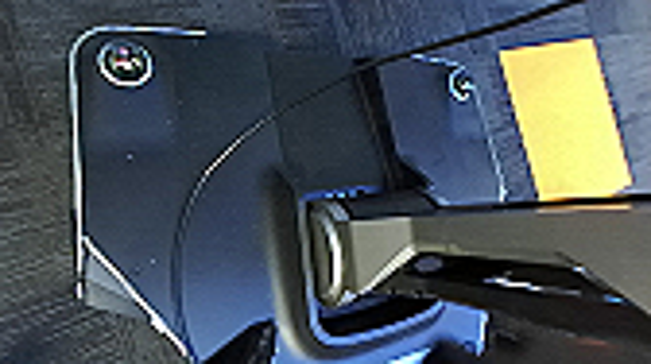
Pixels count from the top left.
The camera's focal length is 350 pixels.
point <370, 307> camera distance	48.4 centimetres
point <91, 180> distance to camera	35.8 centimetres
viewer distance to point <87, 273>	35.1 centimetres
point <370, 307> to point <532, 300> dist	28.3 centimetres
